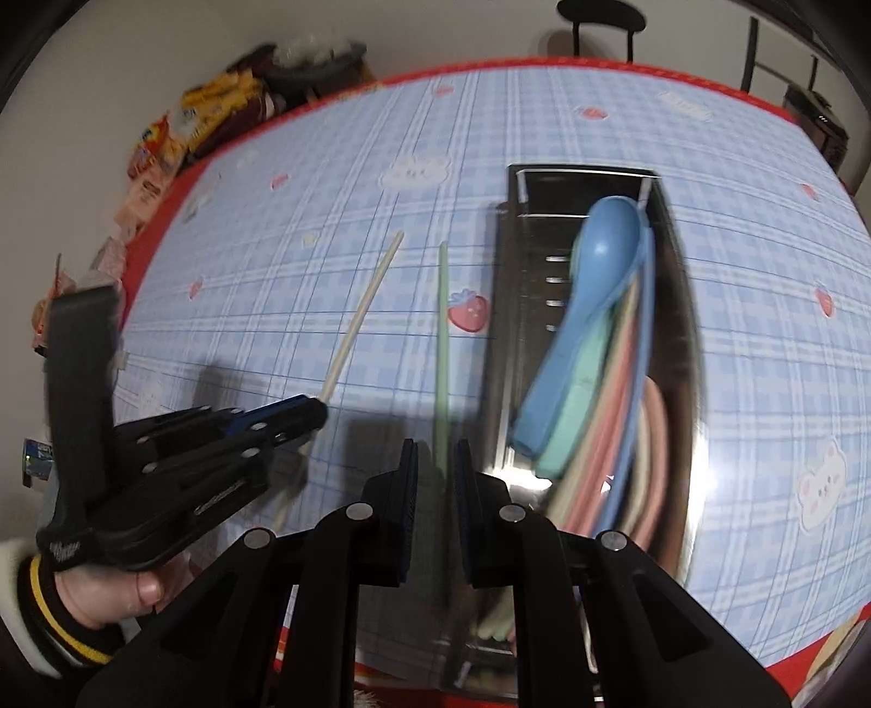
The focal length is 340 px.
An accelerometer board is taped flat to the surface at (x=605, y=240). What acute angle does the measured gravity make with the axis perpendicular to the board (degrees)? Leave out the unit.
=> 22
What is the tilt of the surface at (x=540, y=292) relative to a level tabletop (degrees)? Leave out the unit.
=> 2
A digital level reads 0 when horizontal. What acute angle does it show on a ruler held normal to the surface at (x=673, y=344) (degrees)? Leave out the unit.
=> 18
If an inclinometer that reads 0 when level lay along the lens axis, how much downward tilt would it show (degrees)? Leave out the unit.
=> 64
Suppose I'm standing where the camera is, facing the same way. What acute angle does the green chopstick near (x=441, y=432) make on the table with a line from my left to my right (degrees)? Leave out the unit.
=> 89
